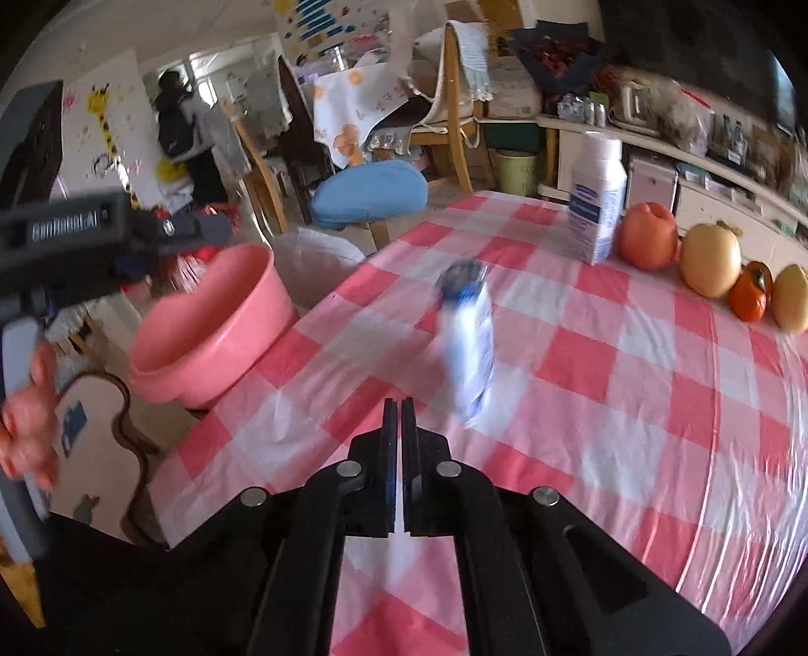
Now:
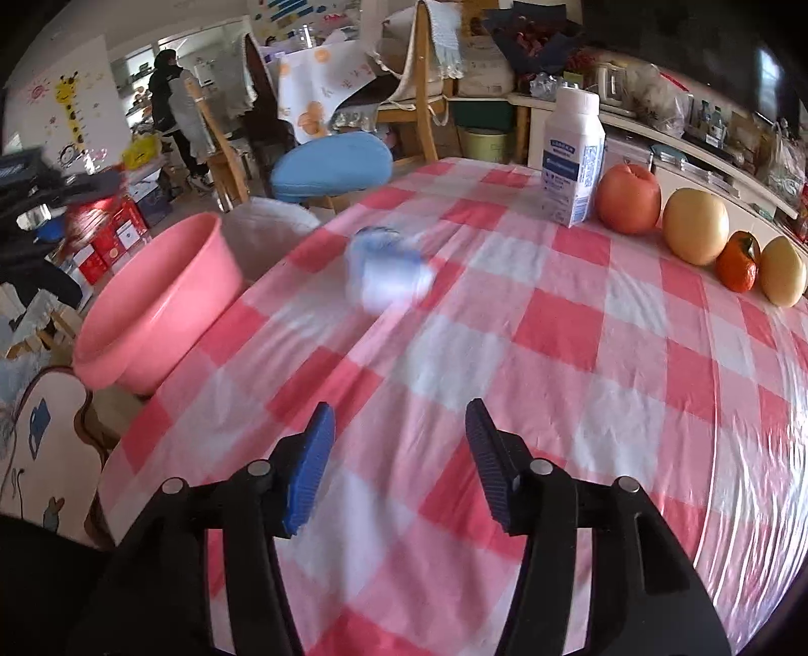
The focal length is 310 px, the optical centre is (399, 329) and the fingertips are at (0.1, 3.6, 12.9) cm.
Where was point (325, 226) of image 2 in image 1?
[370, 261]
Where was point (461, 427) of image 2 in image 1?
[489, 448]
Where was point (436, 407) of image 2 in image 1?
[469, 431]
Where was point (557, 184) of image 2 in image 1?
[581, 225]
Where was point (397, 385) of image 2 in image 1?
[438, 412]
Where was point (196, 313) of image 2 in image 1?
[252, 339]
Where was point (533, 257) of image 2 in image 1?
[557, 296]
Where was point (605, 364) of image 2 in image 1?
[615, 396]
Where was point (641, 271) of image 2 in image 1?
[656, 306]
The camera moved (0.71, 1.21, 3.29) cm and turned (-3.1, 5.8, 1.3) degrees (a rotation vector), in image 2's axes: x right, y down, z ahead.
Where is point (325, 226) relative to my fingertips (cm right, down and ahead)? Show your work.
Same point in image 1: (370, 261)
Lens distortion: too large to triangulate
Depth by eye ≈ 30.3 cm
Right of the camera ≈ -7.6 cm
Down from the camera ≈ -10.7 cm
From the fingertips = (right, down, depth) − fingertips = (-7.6, -10.7, 30.3) − (0.1, 3.6, 12.9) = (-7.7, -14.3, 17.4) cm
Between the fingers? no
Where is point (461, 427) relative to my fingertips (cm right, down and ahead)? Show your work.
Same point in image 1: (489, 448)
Lens distortion: small
With the camera's turn undone = (489, 448) rotated by (3.1, -5.8, -1.3) degrees = (457, 425)
Shift in x = 457 − 461 = -4 px, too small to triangulate
Depth by eye ≈ 15.0 cm
Right of the camera ≈ 3.2 cm
Down from the camera ≈ 5.0 cm
From the fingertips = (right, down, depth) − fingertips = (3.2, 5.0, 15.0) − (0.1, 3.6, 12.9) = (3.1, 1.4, 2.1) cm
Between the fingers? no
